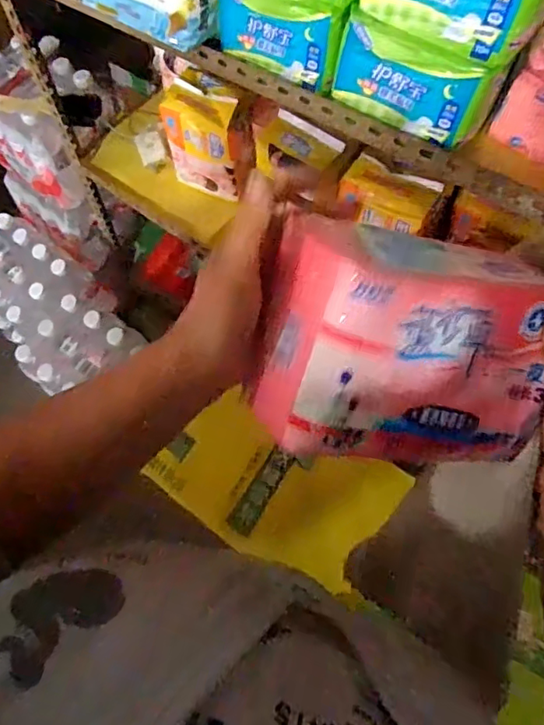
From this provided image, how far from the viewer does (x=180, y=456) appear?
0.938 metres

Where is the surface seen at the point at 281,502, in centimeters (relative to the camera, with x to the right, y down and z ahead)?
(1.3, 20.9, 90.2)

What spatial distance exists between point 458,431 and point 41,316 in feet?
2.974

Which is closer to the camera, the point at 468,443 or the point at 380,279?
the point at 380,279

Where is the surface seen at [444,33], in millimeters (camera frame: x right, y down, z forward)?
(130, -246, 376)

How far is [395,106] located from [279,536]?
67.0cm

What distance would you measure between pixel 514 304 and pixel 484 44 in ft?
0.724

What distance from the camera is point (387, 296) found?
257 mm

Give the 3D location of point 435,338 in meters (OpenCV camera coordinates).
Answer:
(0.081, -0.014, 0.276)

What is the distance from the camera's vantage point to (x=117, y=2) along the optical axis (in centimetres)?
49.7

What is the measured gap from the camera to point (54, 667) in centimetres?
21.5

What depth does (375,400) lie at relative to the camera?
28.7cm

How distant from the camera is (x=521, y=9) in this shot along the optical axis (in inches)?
13.32

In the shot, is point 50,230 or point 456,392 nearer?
point 456,392

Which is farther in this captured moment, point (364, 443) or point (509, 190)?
point (509, 190)

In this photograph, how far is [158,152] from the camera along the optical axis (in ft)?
3.095

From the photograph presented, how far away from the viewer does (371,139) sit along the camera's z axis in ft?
1.538

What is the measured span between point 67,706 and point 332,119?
453mm

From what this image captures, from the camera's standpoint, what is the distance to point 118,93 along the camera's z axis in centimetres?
94.8

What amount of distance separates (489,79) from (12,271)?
92.7 cm

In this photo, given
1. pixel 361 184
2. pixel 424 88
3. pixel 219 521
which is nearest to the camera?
pixel 424 88

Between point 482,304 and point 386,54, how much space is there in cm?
26.0

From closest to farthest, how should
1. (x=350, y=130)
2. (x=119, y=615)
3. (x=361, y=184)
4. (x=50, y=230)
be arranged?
(x=119, y=615), (x=350, y=130), (x=361, y=184), (x=50, y=230)
